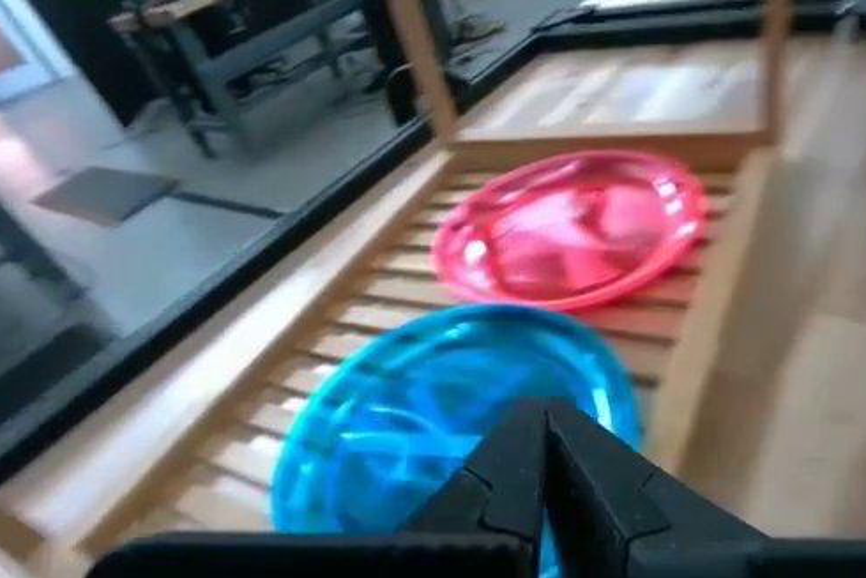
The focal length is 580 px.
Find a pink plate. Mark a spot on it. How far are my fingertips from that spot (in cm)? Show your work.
Where the fingertips would meet: pixel (548, 423), depth ~ 11.0 cm
Pink plate: pixel (575, 227), depth ~ 36.3 cm
Ahead = object depth - fingertip depth = 36.3 - 11.0 = 25.3 cm
Right of the fingertips ~ 4.0 cm
Down from the fingertips ~ -8.0 cm
Distance = sqrt(ahead**2 + right**2 + down**2) = sqrt(25.3**2 + 4.0**2 + (-8.0)**2) = 26.8 cm
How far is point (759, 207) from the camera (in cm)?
34.3
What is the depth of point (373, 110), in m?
3.354
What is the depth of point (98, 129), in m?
4.365
